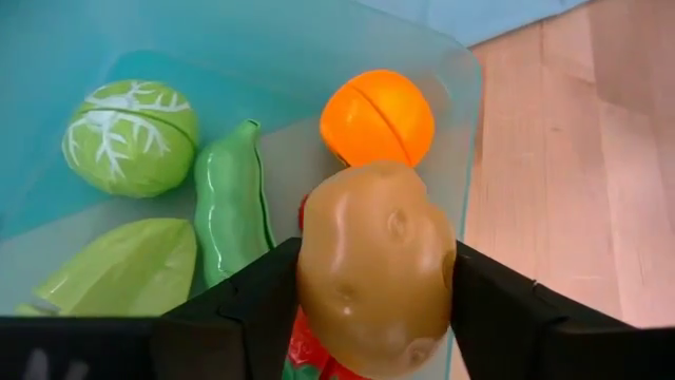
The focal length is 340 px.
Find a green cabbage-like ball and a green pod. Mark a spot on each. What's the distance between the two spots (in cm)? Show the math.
Green cabbage-like ball: at (130, 138), depth ≈ 12.7 cm
Green pod: at (230, 215), depth ≈ 13.5 cm
Offset in the image plane ≈ 4.6 cm
Depth offset = 13.5 − 12.7 = 0.8 cm
Distance = √(offset in the image plane² + depth offset²) = √(4.6² + 0.8²) = 4.7 cm
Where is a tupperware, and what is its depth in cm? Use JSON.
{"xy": [256, 57], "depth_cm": 20.1}
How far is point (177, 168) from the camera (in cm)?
14.1
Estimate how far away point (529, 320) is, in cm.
6.1
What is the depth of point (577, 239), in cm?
20.8
